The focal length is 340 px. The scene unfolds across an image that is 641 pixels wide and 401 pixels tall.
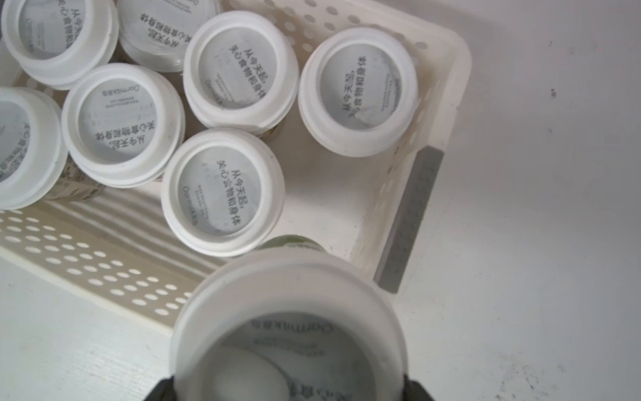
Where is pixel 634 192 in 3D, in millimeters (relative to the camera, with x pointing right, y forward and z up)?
(243, 299, 6)

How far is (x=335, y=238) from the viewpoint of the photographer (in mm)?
274

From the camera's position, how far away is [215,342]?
0.264ft

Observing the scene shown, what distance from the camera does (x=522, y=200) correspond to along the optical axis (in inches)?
11.47

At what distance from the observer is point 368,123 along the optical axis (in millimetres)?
211

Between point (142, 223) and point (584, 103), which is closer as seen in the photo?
point (142, 223)

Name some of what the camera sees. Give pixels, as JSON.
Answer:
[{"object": "yogurt cup", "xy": [286, 376]}]

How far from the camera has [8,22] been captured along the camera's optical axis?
19.5 centimetres

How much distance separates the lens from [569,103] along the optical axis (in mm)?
303

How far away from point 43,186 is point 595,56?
42.2 cm

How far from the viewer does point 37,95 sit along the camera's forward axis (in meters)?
0.195

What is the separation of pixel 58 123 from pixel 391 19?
0.214 m

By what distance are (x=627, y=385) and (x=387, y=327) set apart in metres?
0.303

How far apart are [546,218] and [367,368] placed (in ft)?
0.864

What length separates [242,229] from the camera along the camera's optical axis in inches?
7.66

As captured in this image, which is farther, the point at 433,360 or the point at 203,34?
the point at 433,360

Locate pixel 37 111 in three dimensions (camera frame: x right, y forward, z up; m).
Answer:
(-0.172, 0.189, 0.050)
